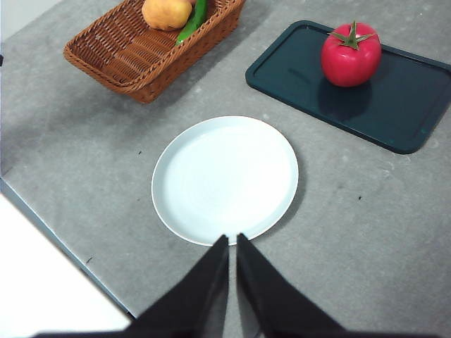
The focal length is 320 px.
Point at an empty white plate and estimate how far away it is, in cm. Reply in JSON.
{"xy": [224, 177], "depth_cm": 40.9}
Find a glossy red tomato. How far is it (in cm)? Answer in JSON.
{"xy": [350, 55], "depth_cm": 39.7}
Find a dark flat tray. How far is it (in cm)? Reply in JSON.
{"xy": [395, 98], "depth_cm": 42.2}
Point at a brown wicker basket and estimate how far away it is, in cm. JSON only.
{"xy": [141, 57], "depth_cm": 56.6}
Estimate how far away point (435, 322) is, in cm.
29.2
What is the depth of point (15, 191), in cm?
46.8
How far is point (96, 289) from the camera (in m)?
0.371
